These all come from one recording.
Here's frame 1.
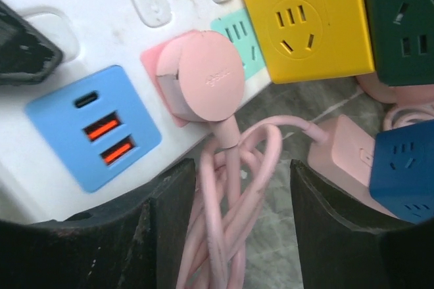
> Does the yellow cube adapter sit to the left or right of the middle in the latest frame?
Right
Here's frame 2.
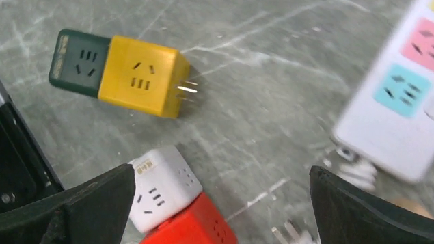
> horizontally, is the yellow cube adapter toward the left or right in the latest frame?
Left
